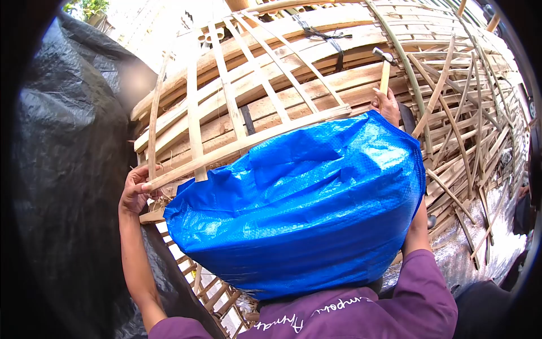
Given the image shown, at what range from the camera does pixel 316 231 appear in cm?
22.8

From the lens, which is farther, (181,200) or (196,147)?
(181,200)

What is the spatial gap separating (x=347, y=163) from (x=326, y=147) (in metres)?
0.051

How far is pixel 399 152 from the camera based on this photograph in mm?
205

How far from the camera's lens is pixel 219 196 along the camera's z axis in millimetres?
347

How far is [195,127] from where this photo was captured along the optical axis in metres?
0.323

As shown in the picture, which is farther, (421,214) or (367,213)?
(421,214)

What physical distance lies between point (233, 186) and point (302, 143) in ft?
0.507

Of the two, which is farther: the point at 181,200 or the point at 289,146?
the point at 181,200

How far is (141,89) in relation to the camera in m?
0.536

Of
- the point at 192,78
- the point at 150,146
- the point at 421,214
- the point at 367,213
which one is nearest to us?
the point at 367,213

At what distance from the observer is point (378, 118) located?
249 millimetres

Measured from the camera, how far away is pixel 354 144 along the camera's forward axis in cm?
24.1

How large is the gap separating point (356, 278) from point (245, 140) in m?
0.367

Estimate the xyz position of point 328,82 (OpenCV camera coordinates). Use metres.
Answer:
(0.136, -0.222, 0.404)

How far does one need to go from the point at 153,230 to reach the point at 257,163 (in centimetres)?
72.0

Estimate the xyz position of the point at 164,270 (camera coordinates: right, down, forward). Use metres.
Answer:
(-0.464, 0.425, 0.500)

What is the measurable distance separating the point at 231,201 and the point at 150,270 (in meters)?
0.264

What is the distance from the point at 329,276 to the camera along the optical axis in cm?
28.5

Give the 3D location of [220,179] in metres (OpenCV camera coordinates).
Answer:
(-0.113, 0.026, 0.333)

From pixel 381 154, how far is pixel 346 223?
0.109 meters

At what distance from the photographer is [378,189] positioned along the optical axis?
205 millimetres

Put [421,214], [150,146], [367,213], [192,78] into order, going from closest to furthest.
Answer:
[367,213] < [421,214] < [150,146] < [192,78]
